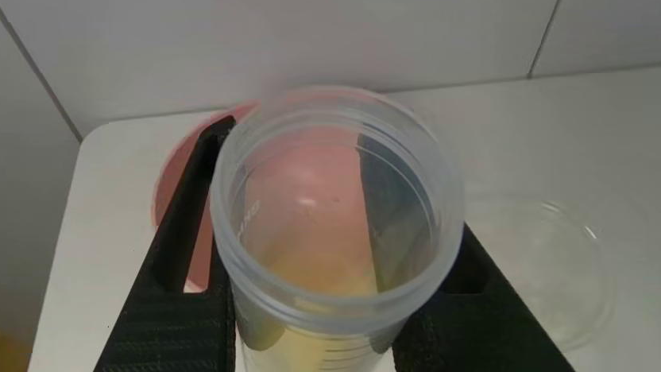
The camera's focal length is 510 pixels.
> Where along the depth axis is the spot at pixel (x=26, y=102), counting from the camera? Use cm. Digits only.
39.9
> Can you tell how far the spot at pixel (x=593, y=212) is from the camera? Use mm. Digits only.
393
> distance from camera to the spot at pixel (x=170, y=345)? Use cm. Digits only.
6.8
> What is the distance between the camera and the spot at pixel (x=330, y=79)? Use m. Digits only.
0.435
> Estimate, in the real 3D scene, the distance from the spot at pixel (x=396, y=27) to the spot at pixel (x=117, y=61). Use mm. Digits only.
219
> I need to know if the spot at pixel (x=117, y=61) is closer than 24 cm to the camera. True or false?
False.
